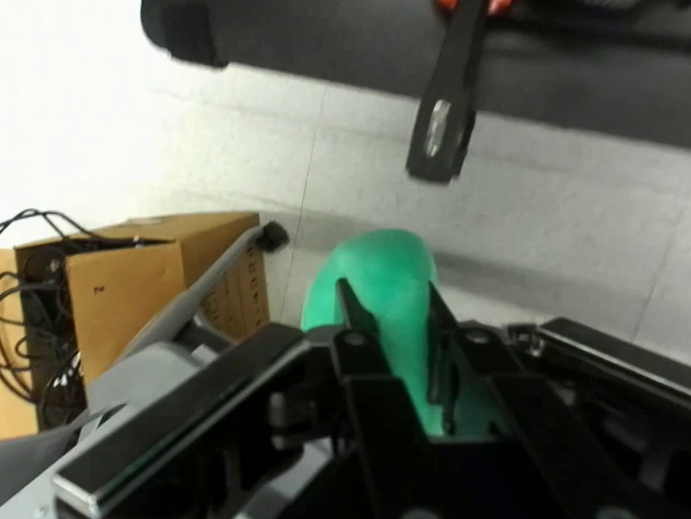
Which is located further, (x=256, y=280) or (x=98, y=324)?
(x=256, y=280)

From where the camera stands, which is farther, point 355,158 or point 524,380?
point 355,158

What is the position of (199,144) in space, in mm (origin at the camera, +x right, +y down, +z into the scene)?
(-301, -237, 1106)

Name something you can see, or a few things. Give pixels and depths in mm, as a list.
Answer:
- cardboard box (128, 303): 775 mm

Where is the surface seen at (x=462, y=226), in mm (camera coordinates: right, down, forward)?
(207, -60, 1010)

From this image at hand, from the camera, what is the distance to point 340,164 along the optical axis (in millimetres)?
1042

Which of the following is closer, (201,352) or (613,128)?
(613,128)

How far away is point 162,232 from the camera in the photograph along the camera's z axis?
2.766 ft

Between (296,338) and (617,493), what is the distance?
71 mm

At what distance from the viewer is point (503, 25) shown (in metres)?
0.22

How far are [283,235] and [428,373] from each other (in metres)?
0.95

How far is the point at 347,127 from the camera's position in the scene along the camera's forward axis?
102.4 centimetres

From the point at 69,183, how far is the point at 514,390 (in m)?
1.30

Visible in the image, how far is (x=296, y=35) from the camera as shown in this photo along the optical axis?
0.25m

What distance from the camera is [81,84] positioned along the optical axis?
45.01 inches

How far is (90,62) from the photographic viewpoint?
112.6 cm

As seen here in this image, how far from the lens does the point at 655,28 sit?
210 mm

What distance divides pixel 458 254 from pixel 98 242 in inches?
24.41
